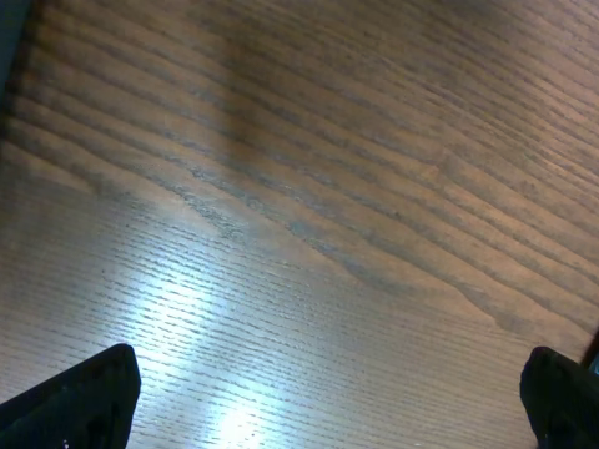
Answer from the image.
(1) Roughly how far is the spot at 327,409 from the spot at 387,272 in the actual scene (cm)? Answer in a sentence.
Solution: Taking depth into account, the spot at 327,409 and the spot at 387,272 are 8.5 cm apart.
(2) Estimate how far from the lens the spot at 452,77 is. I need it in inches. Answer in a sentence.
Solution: The camera is separated from the spot at 452,77 by 7.7 in.
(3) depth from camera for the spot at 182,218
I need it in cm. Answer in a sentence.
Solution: Measured from the camera, the spot at 182,218 is 19.9 cm away.
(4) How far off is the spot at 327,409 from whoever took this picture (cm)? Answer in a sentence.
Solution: The spot at 327,409 lies at roughly 22.5 cm from the camera.
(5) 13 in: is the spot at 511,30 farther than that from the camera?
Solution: No.
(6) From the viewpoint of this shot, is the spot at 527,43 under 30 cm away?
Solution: Yes.
